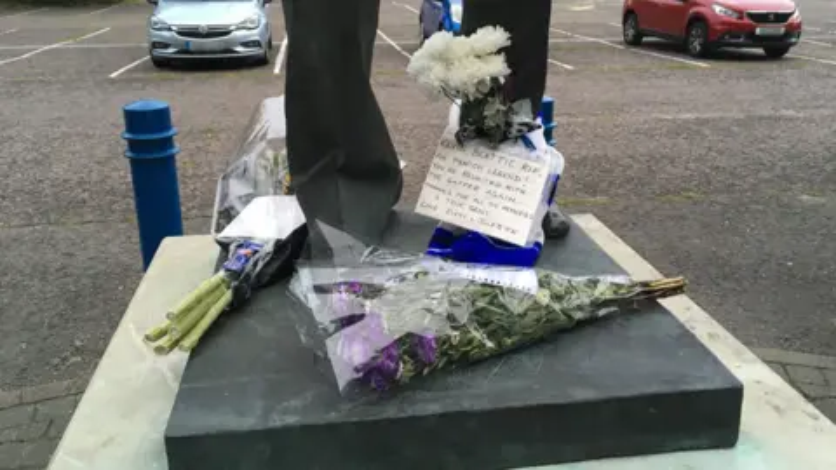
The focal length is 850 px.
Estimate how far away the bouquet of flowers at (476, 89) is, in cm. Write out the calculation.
Endpoints: (451, 32), (491, 144)
Physical span ≈ 28.8 cm
Span in pixels = √((491 − 451)² + (144 − 32)²) = 119 px
Depth = focal length × physical span / span in pixels = 850 × 28.8 / 119 = 205.7 cm
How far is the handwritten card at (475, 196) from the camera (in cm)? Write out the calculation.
Endpoints: (426, 175), (544, 210)
Physical span ≈ 32.0 cm
Span in pixels = √((544 − 426)² + (210 − 175)²) = 123 px
Depth = focal length × physical span / span in pixels = 850 × 32.0 / 123 = 221.1 cm
